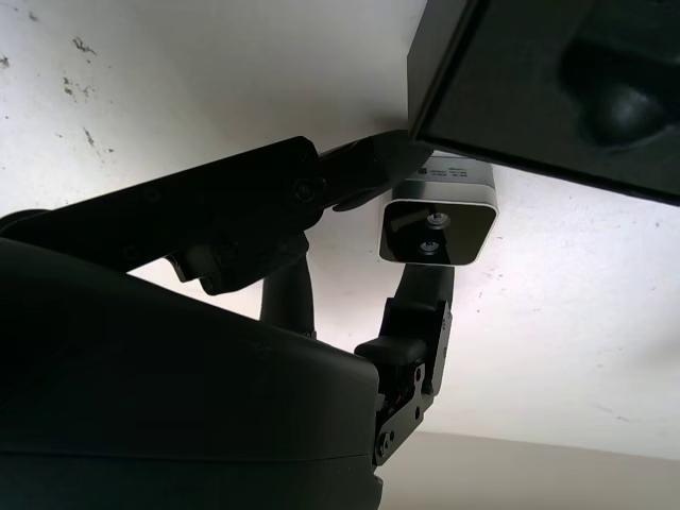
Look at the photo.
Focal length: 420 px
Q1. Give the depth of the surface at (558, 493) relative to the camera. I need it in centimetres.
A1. approximately 68.7 centimetres

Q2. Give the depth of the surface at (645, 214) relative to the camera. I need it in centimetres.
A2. approximately 16.8 centimetres

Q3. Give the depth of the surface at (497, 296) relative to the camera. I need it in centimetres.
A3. approximately 23.6 centimetres

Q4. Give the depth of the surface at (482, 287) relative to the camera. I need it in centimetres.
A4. approximately 22.8 centimetres

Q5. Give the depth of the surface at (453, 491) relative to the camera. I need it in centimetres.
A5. approximately 67.9 centimetres

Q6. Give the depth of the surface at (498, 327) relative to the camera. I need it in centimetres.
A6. approximately 27.1 centimetres

